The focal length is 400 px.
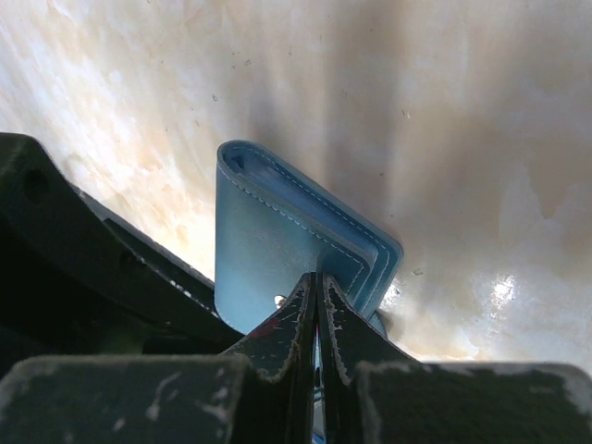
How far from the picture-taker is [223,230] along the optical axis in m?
0.174

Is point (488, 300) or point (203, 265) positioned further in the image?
point (203, 265)

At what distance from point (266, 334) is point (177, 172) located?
15.4 cm

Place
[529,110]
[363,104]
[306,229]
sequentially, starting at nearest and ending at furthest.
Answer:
[529,110] → [363,104] → [306,229]

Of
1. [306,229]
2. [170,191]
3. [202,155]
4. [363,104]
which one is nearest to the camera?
[363,104]

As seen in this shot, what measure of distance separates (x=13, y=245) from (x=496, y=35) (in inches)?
4.38

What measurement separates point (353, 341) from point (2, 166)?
8.0 centimetres

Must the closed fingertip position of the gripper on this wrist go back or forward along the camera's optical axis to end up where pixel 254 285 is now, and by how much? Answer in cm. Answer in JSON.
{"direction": "forward", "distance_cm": 3.2}

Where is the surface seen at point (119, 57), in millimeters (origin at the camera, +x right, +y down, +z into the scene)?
(-85, -79, 200)

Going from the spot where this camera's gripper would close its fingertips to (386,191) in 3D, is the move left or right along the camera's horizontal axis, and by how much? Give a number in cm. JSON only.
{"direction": "right", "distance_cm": 2.0}

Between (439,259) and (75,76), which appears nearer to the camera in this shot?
(439,259)

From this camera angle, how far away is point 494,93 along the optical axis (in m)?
0.088

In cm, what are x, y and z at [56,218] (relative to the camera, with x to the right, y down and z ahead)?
(-5.5, -0.1, 9.7)

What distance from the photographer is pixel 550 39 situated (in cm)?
7.5

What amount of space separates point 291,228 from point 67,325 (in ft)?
0.239

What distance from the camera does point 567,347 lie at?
4.21 inches

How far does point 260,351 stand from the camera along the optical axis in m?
0.078

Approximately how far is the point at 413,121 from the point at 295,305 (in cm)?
5.9

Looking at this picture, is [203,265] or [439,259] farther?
[203,265]

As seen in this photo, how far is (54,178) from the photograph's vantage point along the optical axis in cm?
9.8

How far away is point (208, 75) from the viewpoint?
0.519 feet

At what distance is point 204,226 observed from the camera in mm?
234

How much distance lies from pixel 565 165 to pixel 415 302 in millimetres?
74

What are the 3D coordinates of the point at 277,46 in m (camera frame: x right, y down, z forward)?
(-0.005, -0.055, 0.126)

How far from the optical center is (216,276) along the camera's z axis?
200 millimetres

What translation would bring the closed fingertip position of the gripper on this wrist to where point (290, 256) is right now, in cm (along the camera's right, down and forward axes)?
(-1.0, -0.8, 0.5)

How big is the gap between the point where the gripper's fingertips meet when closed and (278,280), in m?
0.024
